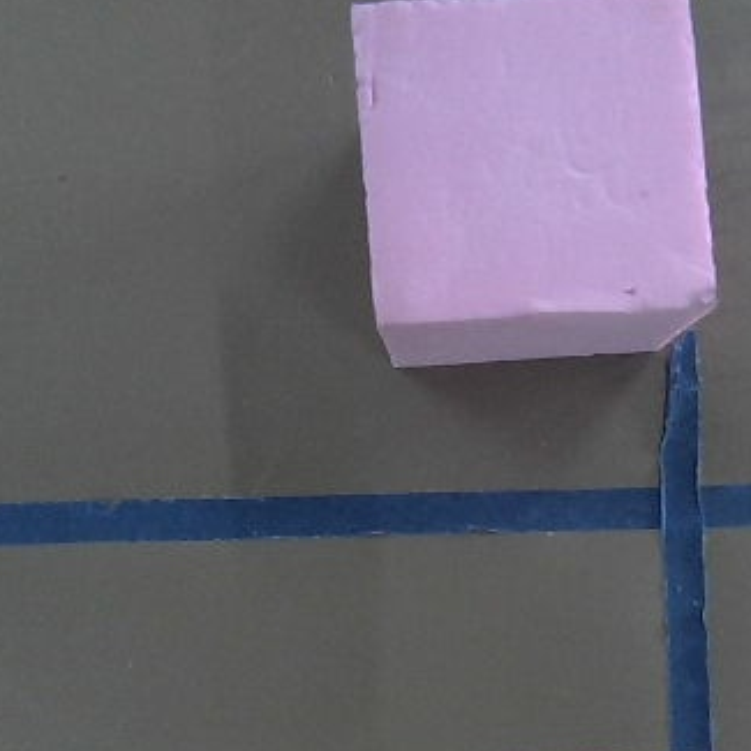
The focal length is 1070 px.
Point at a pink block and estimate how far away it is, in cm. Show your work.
Position in the image: (534, 165)
Edges: (367, 187), (703, 162)
Size in the image = √((703 - 367)² + (187 - 162)²) = 337 px
True size ≈ 6.2 cm
Distance = focal length × true size / size in the image = 1070 × 6.2 / 337 = 19.7 cm
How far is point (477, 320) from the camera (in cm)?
19.7
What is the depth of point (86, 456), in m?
0.251
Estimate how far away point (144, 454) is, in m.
0.252
